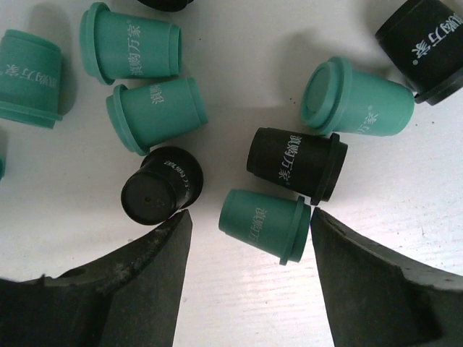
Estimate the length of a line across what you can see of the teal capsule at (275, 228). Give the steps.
True size ≈ 4.4 cm
Opposite edges: (219, 221), (308, 232)
Size in pixels = √((308 − 219)² + (232 − 221)²) = 90 px
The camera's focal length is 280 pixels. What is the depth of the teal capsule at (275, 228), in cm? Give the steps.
Depth = focal length × true size ÷ size in pixels = 280 × 4.4 ÷ 90 = 13.7 cm
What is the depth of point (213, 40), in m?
0.148
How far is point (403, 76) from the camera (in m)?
0.141
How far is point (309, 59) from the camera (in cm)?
14.5
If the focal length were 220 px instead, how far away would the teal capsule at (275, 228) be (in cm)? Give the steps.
Depth = focal length × true size ÷ size in pixels = 220 × 4.4 ÷ 90 = 10.8 cm
